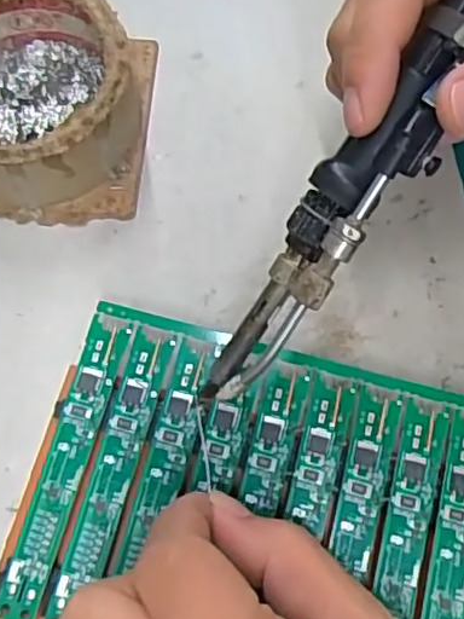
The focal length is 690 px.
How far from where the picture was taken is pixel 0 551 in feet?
0.82

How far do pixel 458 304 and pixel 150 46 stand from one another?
0.17 metres

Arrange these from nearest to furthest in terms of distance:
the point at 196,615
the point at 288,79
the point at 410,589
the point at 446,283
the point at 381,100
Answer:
the point at 196,615
the point at 381,100
the point at 410,589
the point at 446,283
the point at 288,79

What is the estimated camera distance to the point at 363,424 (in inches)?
9.65

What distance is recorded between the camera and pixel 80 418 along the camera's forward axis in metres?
0.25

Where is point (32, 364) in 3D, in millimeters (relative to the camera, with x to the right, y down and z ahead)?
(-76, 20, 269)

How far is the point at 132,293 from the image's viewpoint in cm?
27.8

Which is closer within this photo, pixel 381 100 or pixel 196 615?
pixel 196 615

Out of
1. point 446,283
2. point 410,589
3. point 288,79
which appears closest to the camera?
point 410,589

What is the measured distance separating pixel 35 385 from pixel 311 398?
0.10m

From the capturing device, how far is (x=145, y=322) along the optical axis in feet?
0.84

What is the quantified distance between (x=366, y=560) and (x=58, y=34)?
24.6 cm

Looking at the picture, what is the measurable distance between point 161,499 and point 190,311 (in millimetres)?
72

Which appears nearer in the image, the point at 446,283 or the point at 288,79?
the point at 446,283

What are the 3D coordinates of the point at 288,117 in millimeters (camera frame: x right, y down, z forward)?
(25, -84, 297)

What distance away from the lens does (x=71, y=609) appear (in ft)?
0.57

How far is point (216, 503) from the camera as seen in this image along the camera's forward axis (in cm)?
21.6

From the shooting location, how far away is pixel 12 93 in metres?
0.30

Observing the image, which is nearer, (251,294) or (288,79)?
(251,294)

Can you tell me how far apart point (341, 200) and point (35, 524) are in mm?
149

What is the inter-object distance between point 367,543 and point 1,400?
0.14 metres

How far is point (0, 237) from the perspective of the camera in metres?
0.28

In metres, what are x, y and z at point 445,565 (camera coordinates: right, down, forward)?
(0.071, 0.084, 0.232)
